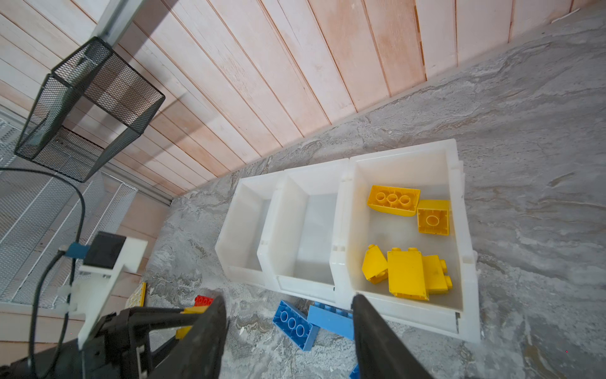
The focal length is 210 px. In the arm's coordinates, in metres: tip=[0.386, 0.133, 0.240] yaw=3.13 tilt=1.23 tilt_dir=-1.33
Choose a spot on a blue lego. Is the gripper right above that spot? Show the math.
Blue lego: at (289, 319)
Going straight down, the gripper lands at: (401, 341)
Offset right in the image: about -0.138 m
Offset up in the image: about 0.031 m
Image right, in the arm's axes = (cos(yaw), sin(yaw)) = (cos(3.13), sin(3.13)) = (-1.000, 0.012)
Image up, in the arm's axes = (-sin(yaw), cos(yaw)) = (-0.012, -1.000)
Move = offset right * image right + offset up * image up = -0.138 * (-1.000, 0.012) + 0.031 * (-0.012, -1.000) = (0.138, -0.033) m
Target = tip + move = (0.386, 0.133) + (0.138, -0.033) = (0.524, 0.100) m
Length of the move = sqrt(0.138^2 + (-0.033)^2) = 0.142 m
Lined up (within 0.02 m)? 0.142 >= 0.02, so no
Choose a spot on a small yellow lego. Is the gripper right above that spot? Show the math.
Small yellow lego: at (432, 211)
Going straight down, the gripper lands at: (401, 341)
Offset right in the image: about 0.081 m
Offset up in the image: about 0.118 m
Image right, in the arm's axes = (cos(yaw), sin(yaw)) = (cos(3.13), sin(3.13)) = (-1.000, 0.012)
Image up, in the arm's axes = (-sin(yaw), cos(yaw)) = (-0.012, -1.000)
Move = offset right * image right + offset up * image up = 0.081 * (-1.000, 0.012) + 0.118 * (-0.012, -1.000) = (-0.082, -0.117) m
Target = tip + move = (0.386, 0.133) + (-0.082, -0.117) = (0.304, 0.016) m
Length of the move = sqrt((-0.082)^2 + (-0.117)^2) = 0.143 m
Lined up (within 0.02 m)? 0.143 >= 0.02, so no
